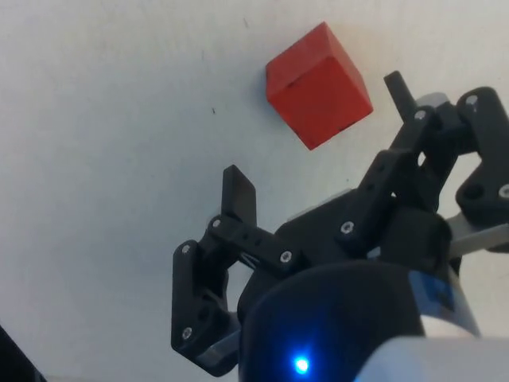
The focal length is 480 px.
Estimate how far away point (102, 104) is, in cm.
36.2
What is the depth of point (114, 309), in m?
0.514
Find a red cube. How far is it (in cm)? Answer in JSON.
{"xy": [318, 86], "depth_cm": 29.4}
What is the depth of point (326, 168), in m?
0.395
